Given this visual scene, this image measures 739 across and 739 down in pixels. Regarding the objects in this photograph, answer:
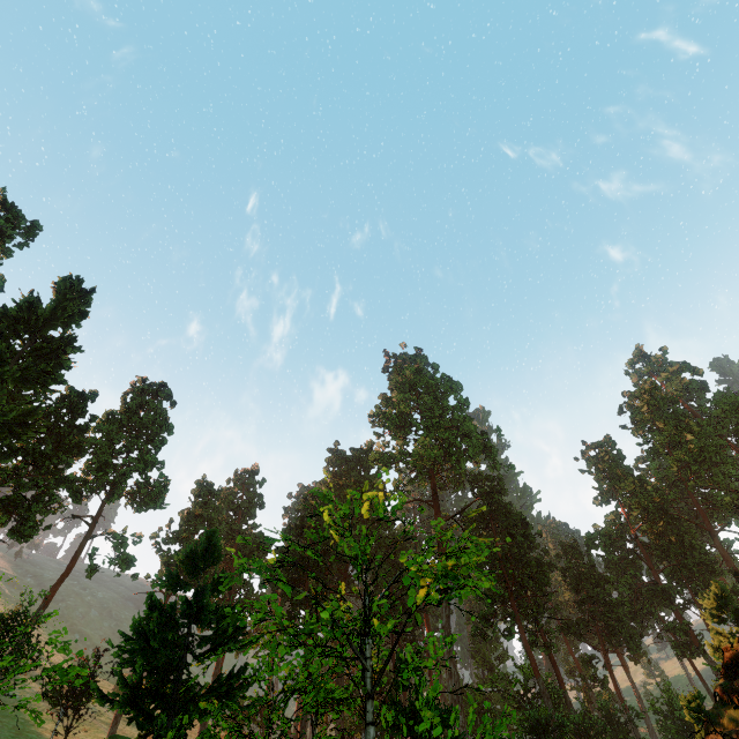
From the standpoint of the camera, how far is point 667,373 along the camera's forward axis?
66.1 metres

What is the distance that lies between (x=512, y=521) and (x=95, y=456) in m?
46.2

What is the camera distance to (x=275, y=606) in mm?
15516

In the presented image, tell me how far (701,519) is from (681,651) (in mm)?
19227

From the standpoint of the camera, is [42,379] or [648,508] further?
[648,508]

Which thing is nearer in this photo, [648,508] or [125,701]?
[125,701]

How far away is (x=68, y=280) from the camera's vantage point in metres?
36.1

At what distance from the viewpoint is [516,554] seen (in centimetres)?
4594

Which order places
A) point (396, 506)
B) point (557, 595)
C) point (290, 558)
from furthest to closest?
point (557, 595), point (290, 558), point (396, 506)

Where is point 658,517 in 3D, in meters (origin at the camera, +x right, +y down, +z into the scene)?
(37.80, 19.39, 48.28)

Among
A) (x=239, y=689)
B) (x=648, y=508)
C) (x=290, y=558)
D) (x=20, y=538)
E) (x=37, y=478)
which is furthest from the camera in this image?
(x=648, y=508)

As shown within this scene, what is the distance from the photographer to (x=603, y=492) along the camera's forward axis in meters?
56.2

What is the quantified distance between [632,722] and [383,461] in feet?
123

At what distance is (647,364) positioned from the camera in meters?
70.9

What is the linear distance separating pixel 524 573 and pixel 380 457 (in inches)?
872

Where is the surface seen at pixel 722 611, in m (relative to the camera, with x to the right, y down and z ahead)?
(25.97, 17.81, 27.20)

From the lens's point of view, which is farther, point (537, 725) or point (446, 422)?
point (446, 422)

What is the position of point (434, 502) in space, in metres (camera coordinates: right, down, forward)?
(8.93, 18.26, 50.59)

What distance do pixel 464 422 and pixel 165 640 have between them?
4069 cm

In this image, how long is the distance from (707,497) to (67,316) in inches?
3100

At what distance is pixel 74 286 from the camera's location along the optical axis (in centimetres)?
3609

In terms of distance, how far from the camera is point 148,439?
4066 centimetres

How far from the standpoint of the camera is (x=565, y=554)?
54.2 m
